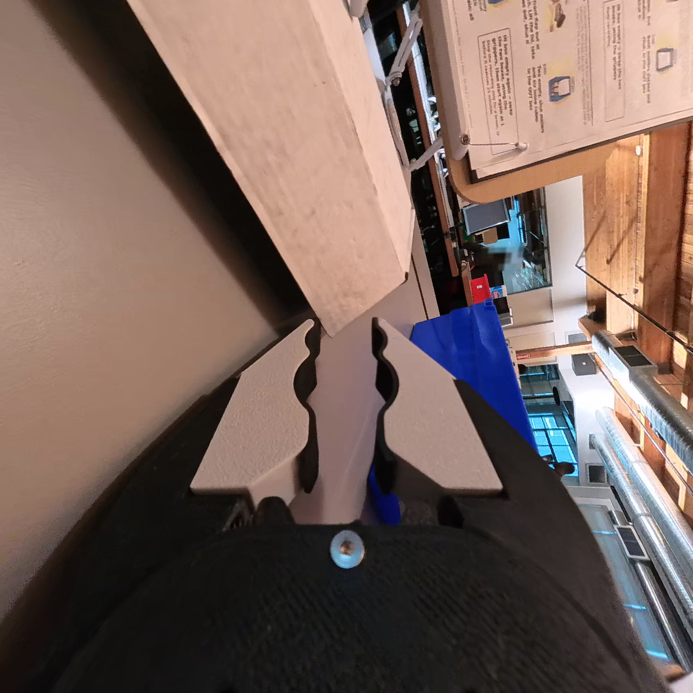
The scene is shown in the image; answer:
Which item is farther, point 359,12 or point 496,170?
point 496,170

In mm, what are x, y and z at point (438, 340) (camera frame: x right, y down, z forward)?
(106, -7, 334)

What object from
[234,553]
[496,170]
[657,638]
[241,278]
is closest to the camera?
[234,553]

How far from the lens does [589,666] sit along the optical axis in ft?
0.126

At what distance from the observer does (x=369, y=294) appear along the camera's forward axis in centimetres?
13.4

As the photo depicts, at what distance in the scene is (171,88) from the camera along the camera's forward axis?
0.106 metres

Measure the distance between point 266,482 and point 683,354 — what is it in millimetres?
6394

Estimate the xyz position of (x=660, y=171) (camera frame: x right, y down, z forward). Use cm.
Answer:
(415.8, -231.2, 385.2)

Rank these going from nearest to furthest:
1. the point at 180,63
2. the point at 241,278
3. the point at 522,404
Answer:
the point at 180,63 < the point at 241,278 < the point at 522,404

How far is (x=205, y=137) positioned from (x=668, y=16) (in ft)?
2.050

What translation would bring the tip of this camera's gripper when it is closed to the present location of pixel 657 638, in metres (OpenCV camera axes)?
(4.709, 4.434, 4.245)

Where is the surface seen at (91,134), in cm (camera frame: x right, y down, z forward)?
(-7.0, -5.8, 8.0)

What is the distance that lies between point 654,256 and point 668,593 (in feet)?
16.527

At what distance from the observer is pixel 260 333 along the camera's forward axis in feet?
0.418

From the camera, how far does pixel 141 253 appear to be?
3.41 inches

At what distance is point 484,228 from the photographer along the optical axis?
7.721ft

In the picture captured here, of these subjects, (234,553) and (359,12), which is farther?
(359,12)

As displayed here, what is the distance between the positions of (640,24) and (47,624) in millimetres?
696

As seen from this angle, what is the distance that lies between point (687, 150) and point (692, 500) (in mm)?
4651

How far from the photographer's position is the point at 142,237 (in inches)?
3.46

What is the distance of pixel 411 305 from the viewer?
16.44 inches

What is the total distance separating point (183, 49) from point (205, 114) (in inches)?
0.52

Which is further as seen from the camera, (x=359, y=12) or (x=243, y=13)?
(x=359, y=12)

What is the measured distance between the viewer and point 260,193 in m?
0.094

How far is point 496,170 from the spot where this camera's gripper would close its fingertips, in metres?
0.374

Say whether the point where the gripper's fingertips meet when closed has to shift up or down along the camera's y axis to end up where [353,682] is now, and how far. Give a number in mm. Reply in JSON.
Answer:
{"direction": "down", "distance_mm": 57}

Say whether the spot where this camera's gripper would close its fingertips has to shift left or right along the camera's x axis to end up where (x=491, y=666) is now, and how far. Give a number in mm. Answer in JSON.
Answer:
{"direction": "right", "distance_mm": 19}
